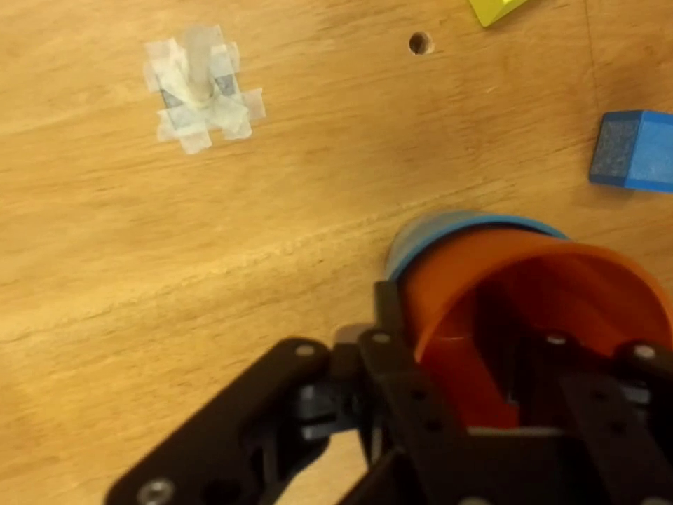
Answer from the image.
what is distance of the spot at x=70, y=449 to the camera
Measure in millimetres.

Roughly 258 mm from the viewpoint.

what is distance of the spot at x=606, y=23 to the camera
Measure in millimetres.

Roughly 240 mm from the viewpoint.

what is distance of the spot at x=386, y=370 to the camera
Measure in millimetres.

Roughly 108 mm from the viewpoint.

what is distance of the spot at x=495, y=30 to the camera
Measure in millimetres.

Roughly 235 mm from the viewpoint.

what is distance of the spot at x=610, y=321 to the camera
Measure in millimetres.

Roughly 179 mm from the viewpoint.

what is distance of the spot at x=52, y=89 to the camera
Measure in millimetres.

Roughly 218 mm from the viewpoint.

